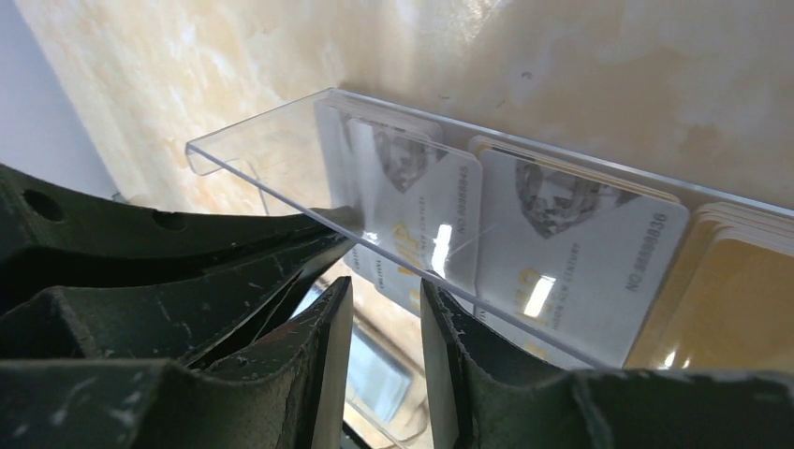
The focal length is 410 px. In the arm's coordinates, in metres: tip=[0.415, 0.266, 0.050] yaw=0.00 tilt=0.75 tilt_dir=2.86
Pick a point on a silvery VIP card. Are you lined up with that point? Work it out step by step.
Silvery VIP card: pixel (580, 238)
Where the gripper would land if lowered straight down: (408, 265)
Offset right in the image ≈ 0.053 m
Offset up in the image ≈ 0.040 m
Image right, in the arm's axes = (cos(yaw), sin(yaw)) = (cos(0.00), sin(0.00)) = (1.000, 0.000)
Image up, in the arm's axes = (-sin(yaw), cos(yaw)) = (0.000, 1.000)
Move = offset right × image right + offset up × image up = 0.053 × (1.000, 0.000) + 0.040 × (0.000, 1.000) = (0.053, 0.040) m
Target = tip + move = (0.415, 0.266) + (0.053, 0.040) = (0.468, 0.306) m
Distance to move = √(0.053² + 0.040²) = 0.066 m
Lined up (within 0.02 m)? 0.066 ≥ 0.02, so no
